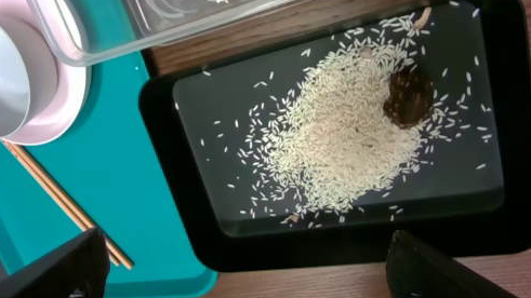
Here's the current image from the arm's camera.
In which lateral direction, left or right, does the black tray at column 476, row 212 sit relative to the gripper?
Pretty sure it's right.

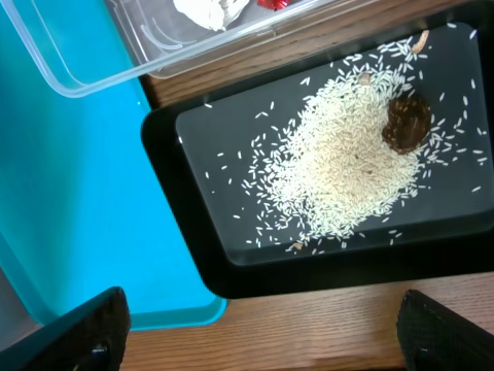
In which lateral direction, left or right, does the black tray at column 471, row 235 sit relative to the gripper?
Pretty sure it's right.

